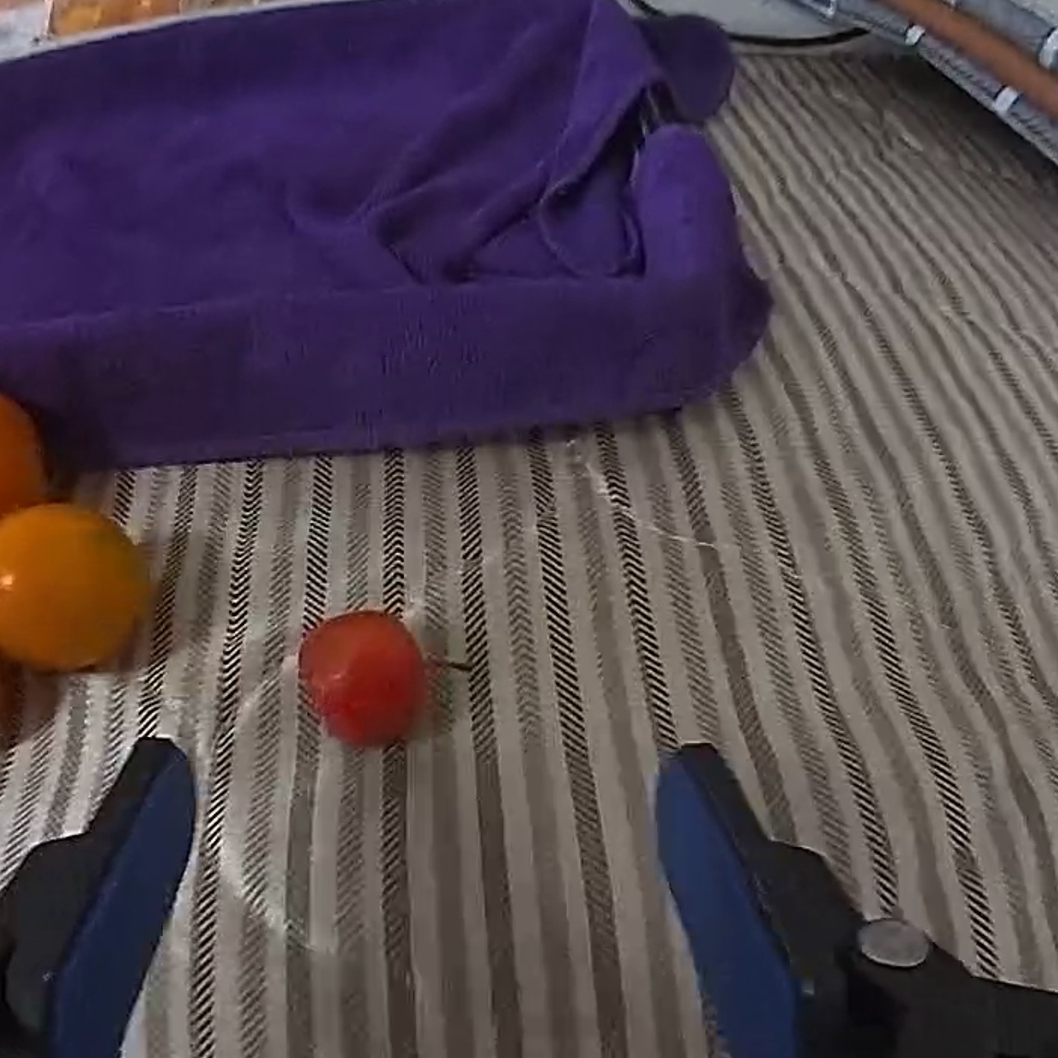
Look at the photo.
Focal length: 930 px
With the camera held level facing south, which way from centre lies the fuzzy purple towel near (255, 250), west or east?
=> east
The fuzzy purple towel near (255, 250) should sit in the middle of the final image. Trimming is not allowed, only adding canvas: which side, right or left?
=> left
